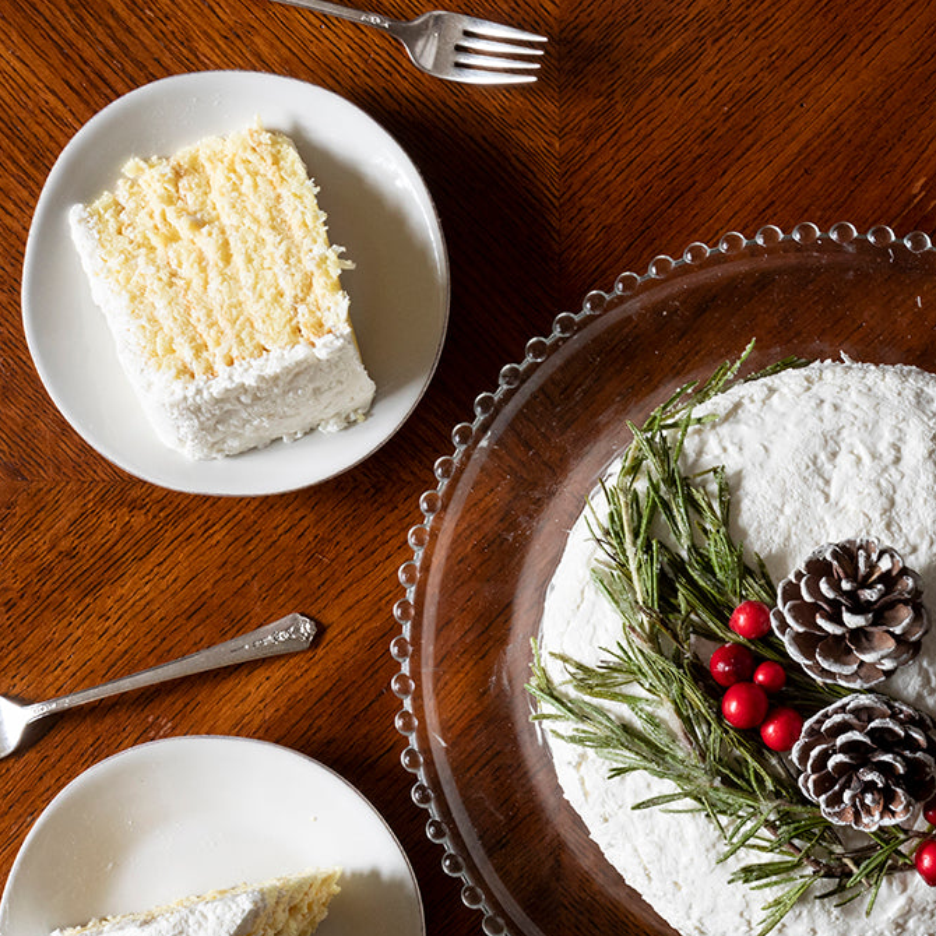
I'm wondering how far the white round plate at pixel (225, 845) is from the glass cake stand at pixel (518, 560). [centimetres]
15.9 centimetres
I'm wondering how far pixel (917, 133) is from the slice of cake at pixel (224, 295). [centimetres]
27.2 centimetres
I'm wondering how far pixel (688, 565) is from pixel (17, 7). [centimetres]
35.9 centimetres
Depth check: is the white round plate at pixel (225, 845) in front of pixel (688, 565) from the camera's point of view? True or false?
false
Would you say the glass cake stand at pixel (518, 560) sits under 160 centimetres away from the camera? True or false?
true
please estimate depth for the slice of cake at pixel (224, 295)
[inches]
27.7 inches
